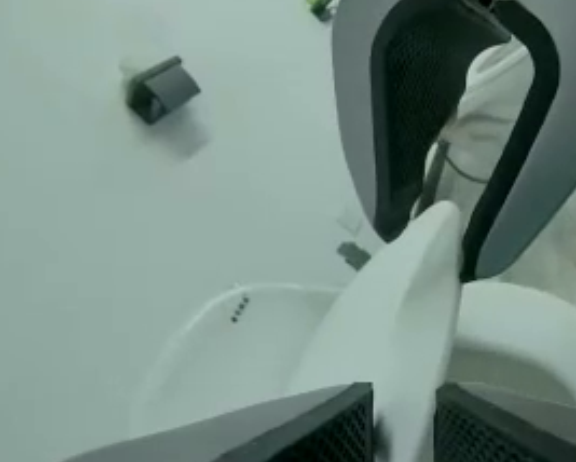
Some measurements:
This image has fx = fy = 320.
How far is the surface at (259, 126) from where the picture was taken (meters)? Somewhere near 1.119 meters.
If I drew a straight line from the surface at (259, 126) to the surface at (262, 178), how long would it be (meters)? Just about 0.201 meters.
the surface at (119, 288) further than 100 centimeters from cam Nope
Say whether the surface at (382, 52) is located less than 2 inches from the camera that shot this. Nope
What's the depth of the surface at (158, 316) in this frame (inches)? Around 30.7 inches.
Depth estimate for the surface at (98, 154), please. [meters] That's 0.835 meters.
